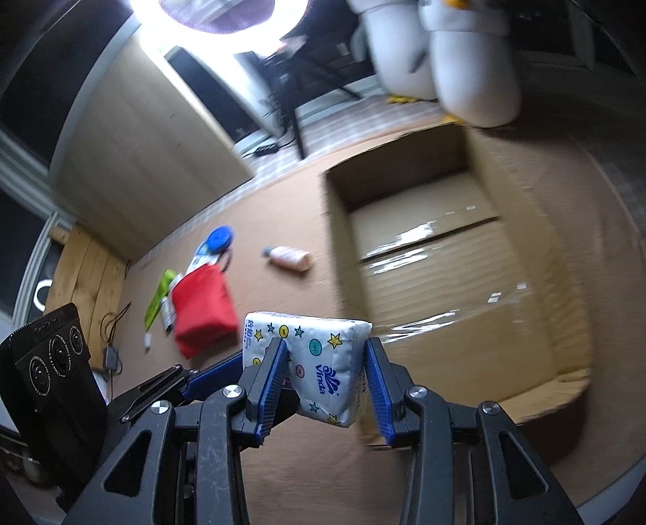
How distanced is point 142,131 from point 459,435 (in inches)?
22.20

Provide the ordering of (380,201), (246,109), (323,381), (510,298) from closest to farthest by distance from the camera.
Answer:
(323,381) < (510,298) < (380,201) < (246,109)

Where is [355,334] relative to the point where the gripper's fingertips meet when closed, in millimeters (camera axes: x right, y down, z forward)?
(11, -15, -34)

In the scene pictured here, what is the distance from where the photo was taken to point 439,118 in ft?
0.911

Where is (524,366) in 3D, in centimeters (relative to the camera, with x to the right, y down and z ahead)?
(15.5, 6.6, 13.8)

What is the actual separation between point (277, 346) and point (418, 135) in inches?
9.05

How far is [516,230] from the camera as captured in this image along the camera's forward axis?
165 millimetres

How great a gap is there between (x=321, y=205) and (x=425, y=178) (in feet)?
0.440

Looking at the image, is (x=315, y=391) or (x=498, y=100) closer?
(x=315, y=391)

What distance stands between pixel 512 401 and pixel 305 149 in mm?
440

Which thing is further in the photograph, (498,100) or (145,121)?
(145,121)

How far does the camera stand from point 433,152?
21.7cm

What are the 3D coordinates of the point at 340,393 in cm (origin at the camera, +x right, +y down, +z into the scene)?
(0.7, 4.5, 9.1)

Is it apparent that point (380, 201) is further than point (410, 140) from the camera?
Yes

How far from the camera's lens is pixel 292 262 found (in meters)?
0.275

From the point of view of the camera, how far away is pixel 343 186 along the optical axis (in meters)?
0.254

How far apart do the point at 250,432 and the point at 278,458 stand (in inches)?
8.07

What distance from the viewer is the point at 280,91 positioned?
0.306 m

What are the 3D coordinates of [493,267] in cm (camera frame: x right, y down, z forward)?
(14.7, -1.1, 18.0)

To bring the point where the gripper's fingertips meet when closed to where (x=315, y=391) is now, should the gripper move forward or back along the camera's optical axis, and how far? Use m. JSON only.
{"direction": "back", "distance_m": 0.034}

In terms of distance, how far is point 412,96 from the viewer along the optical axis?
30.6 cm

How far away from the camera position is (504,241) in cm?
18.1

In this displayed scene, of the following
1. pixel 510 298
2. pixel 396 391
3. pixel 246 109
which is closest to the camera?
pixel 396 391

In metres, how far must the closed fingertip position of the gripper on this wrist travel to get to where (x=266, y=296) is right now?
0.180

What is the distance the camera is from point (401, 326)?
0.202m

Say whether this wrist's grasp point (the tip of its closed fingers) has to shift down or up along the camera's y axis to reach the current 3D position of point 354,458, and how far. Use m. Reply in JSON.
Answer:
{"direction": "down", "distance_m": 0.120}

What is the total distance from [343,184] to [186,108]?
31.8cm
